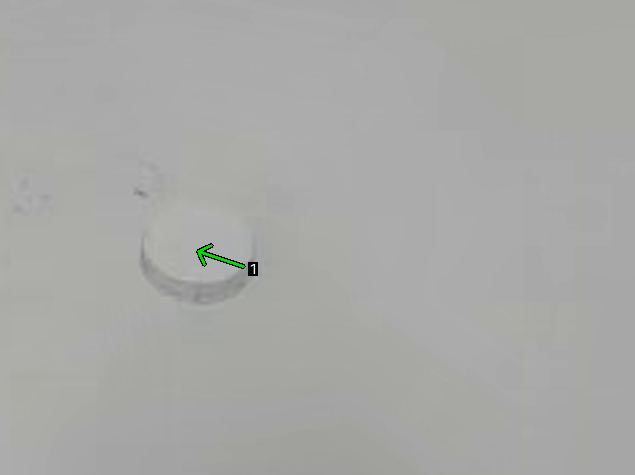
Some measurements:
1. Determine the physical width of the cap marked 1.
Maybe 39 mm.
